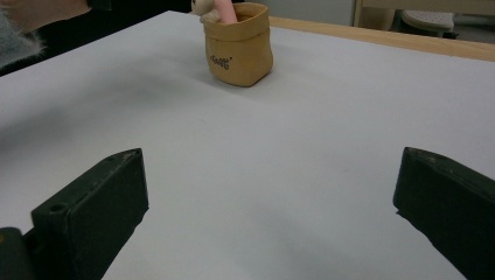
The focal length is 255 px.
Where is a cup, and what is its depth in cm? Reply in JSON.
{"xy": [238, 49], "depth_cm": 27.7}
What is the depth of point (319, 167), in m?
0.20
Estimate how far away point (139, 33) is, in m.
0.55
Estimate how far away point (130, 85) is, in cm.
36.4
